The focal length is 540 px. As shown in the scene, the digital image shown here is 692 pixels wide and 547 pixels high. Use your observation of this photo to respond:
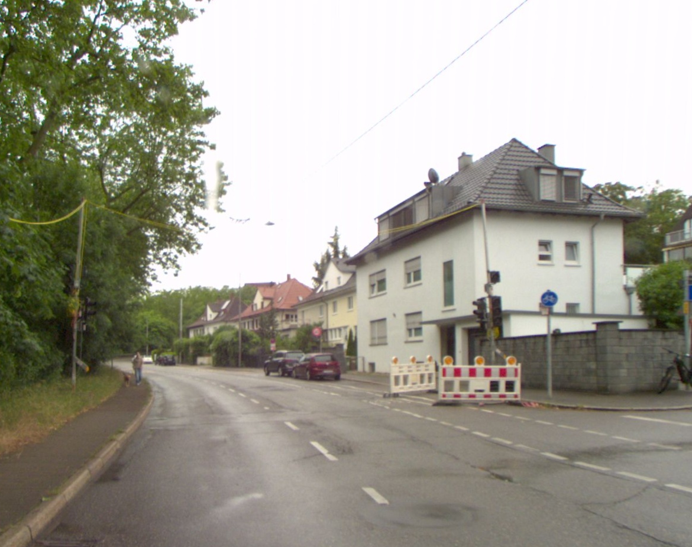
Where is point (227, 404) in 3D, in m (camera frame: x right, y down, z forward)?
(-3.82, 4.12, 16.41)

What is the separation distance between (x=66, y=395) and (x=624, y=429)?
13.1 m

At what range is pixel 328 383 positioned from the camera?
2573cm

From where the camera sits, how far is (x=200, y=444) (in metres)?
9.14

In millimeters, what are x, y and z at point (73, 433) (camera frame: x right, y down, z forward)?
(-5323, 3052, 9410)

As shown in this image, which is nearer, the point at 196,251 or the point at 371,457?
the point at 371,457

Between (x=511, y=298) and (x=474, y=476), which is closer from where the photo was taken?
(x=474, y=476)

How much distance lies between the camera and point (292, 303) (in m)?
71.9

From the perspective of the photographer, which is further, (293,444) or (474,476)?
(293,444)

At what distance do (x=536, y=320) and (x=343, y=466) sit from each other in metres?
16.4

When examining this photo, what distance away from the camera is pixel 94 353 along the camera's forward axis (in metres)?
23.0

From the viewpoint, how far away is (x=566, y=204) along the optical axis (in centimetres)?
2768

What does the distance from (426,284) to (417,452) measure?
20808 mm

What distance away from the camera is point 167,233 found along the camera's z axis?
973 inches

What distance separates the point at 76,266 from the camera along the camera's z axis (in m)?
15.1

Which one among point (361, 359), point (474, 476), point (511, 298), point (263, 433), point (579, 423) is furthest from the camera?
point (361, 359)

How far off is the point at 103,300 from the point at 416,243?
1813 cm

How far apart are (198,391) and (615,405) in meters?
14.9

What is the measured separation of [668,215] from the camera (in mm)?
80882

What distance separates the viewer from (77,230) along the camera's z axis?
16.1m

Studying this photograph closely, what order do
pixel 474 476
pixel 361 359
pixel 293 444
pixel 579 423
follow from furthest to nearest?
pixel 361 359, pixel 579 423, pixel 293 444, pixel 474 476

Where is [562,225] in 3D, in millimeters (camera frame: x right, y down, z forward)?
(9474, -1980, 27771)

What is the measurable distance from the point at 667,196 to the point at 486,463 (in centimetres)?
8383
